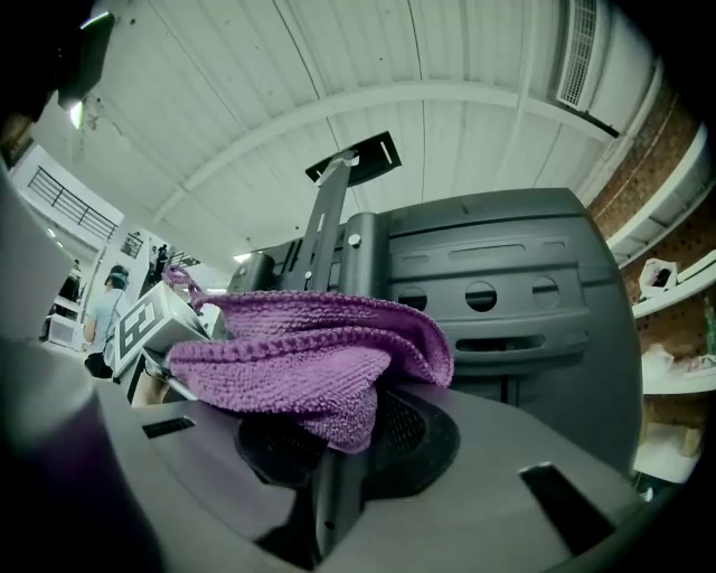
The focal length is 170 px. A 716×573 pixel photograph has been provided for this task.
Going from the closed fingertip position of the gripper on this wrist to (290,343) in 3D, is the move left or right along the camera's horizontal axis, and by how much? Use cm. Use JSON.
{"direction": "left", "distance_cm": 1.8}

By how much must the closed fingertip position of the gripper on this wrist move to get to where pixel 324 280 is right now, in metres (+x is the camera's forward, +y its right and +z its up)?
(0.115, -0.032, 0.062)

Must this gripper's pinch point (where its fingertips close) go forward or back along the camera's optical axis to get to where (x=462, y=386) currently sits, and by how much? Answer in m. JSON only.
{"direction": "forward", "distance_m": 0.068}

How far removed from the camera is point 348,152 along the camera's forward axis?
1.146ft

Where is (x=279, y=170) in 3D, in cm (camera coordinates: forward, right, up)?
(145.0, -77.3, 119.2)

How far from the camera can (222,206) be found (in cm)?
183.8

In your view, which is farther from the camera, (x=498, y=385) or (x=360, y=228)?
(x=360, y=228)

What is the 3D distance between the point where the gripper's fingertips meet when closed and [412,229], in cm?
29.9

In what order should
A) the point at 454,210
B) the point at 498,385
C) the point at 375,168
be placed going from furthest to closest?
1. the point at 375,168
2. the point at 454,210
3. the point at 498,385

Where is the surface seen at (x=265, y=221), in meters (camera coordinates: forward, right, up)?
(2.174, -1.272, 0.947)

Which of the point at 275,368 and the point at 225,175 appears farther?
the point at 225,175

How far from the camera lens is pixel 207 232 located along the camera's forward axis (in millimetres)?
2323

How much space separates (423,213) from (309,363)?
1.241 feet

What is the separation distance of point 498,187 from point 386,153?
5.970 ft

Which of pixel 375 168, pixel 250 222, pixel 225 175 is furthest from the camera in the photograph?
pixel 250 222

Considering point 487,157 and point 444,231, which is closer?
point 444,231

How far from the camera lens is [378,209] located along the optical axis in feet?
6.268

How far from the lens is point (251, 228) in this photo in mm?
2328

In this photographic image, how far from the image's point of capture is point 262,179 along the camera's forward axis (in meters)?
1.540

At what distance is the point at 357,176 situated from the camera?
0.443 meters

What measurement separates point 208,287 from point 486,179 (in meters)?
7.292

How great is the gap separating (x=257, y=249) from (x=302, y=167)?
6.511 feet

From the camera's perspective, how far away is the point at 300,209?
198.1cm

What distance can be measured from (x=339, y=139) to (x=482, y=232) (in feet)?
4.967

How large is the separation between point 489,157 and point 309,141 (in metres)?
1.601

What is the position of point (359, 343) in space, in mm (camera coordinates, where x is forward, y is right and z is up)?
(78, 2, -26)

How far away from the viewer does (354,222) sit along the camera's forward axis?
0.274m
